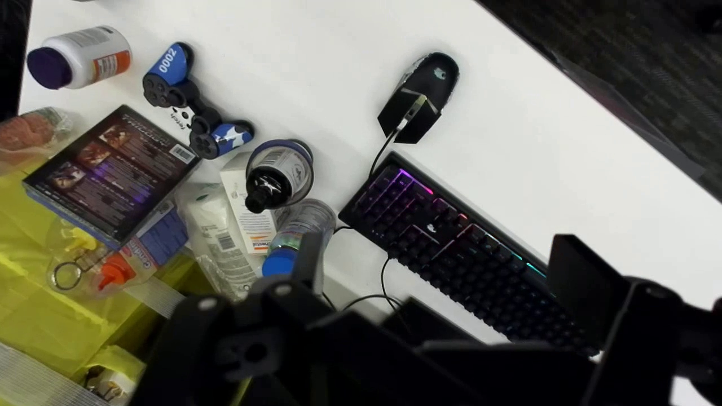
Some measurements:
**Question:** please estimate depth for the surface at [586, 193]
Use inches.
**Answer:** 21.0 in from the camera.

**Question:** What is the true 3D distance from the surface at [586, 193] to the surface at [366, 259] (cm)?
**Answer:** ~33.1 cm

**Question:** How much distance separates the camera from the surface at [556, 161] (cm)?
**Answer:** About 52.0 cm.

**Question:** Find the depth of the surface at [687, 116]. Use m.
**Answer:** That's 1.226 m.

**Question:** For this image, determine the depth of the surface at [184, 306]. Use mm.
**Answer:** It's 104 mm away.

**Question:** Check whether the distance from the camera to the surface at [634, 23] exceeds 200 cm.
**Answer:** No

